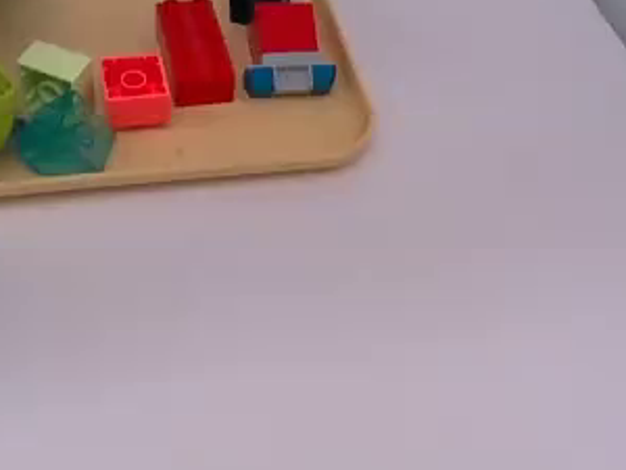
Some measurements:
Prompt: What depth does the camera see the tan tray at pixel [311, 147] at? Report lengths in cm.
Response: ~43.6 centimetres.

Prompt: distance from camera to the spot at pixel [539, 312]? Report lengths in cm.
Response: ~39.1 centimetres.

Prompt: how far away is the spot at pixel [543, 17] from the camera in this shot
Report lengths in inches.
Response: ~21.4 inches.

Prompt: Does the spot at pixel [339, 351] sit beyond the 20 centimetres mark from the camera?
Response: Yes.

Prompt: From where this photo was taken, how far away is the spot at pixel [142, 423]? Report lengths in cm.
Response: ~32.4 centimetres.

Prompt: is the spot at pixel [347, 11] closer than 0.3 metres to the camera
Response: No.

